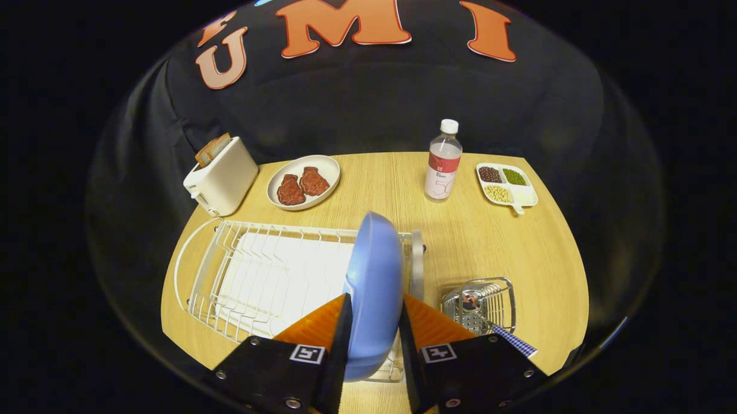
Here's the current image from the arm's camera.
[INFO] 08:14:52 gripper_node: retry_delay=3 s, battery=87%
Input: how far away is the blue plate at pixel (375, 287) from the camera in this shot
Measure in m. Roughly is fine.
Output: 0.10
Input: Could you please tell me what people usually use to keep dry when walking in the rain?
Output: An umbrella or a raincoat
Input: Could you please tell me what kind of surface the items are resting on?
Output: A light wooden tabletop
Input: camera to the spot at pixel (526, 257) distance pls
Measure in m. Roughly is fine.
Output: 0.27
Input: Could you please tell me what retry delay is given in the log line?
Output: The retry delay is 3 seconds.
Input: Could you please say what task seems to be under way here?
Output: Handling a blue dish at a drying rack
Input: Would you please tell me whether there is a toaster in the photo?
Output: Yes, there is.
